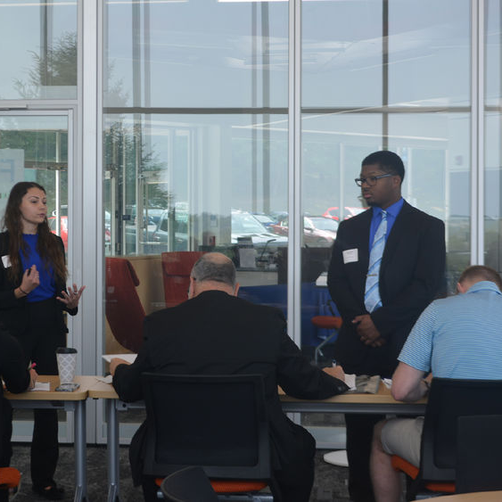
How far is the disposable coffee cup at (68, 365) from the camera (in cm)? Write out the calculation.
Opposite edges: (66, 347), (66, 384)
Real size ≈ 16.7 cm
Size in pixels = 384 - 347 = 37 px
Focal length ≈ 760 px
Depth = focal length · real size / size in pixels = 760 · 16.7 / 37 = 343.0 cm
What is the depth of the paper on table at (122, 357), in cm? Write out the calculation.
Opposite edges: (102, 357), (136, 357)
Real size ≈ 16.3 cm
Size in pixels = 136 - 102 = 34 px
Depth = focal length · real size / size in pixels = 760 · 16.3 / 34 = 364.4 cm
